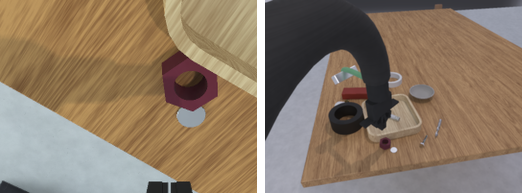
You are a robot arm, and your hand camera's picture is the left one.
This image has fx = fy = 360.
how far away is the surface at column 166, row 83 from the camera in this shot 21.2 cm
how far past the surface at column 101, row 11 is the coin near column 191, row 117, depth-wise 3.2 cm
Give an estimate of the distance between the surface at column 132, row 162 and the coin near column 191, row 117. 102.8 cm
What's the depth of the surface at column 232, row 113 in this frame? 24.1 cm
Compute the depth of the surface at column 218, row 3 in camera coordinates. 20.0 cm
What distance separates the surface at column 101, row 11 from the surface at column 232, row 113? 11.0 cm
